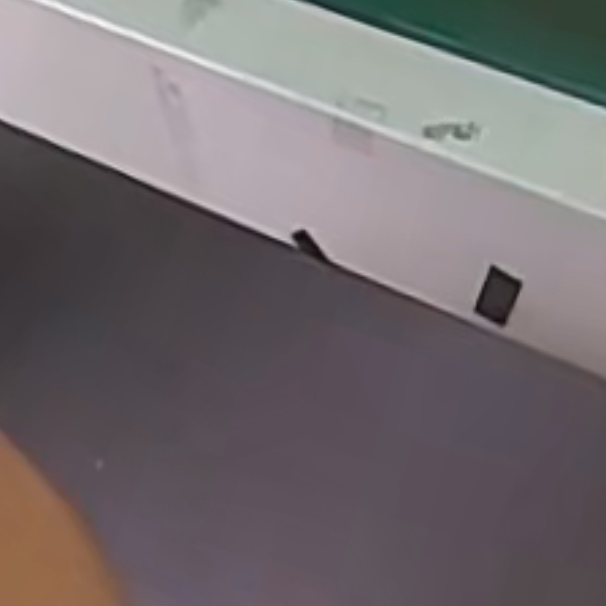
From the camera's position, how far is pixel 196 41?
1.408 ft

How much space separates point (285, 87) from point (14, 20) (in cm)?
10.0

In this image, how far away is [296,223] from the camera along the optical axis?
1.484 ft

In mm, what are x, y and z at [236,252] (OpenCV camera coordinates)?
(-21, -16, 475)

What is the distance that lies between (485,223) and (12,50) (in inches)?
6.59

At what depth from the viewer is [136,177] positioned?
483 millimetres

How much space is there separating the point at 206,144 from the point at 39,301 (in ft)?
0.395

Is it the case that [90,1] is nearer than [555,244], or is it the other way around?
[555,244]

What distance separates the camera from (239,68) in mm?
426

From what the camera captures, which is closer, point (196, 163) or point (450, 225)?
point (450, 225)

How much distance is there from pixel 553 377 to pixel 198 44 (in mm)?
138

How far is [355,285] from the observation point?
0.455 metres

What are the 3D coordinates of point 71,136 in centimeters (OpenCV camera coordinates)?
(-7.5, -5.4, 48.7)

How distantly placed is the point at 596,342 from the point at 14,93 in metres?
0.204

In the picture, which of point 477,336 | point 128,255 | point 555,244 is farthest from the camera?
point 128,255

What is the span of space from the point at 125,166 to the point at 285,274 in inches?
2.53

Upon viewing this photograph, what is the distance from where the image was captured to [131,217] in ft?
1.628

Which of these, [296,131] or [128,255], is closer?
[296,131]

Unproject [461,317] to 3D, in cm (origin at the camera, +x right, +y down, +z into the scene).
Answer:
(4.6, 0.4, 44.1)

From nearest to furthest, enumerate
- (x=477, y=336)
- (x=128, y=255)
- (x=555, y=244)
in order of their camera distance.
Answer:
1. (x=555, y=244)
2. (x=477, y=336)
3. (x=128, y=255)

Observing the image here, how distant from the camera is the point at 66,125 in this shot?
0.486 m

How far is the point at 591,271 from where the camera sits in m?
0.400

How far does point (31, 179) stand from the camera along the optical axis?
1.679ft
